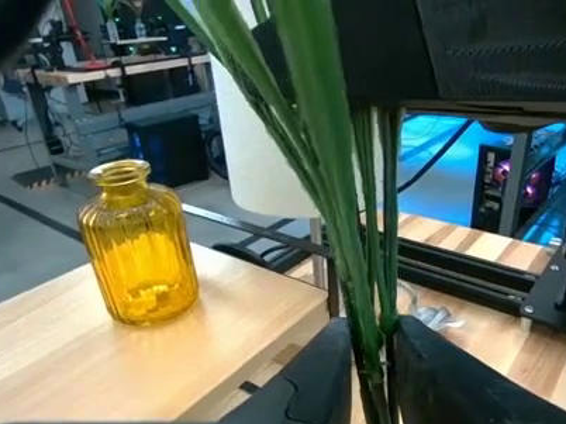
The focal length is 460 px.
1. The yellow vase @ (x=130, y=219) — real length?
10.2 centimetres
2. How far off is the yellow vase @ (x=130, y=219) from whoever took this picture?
26.6 centimetres
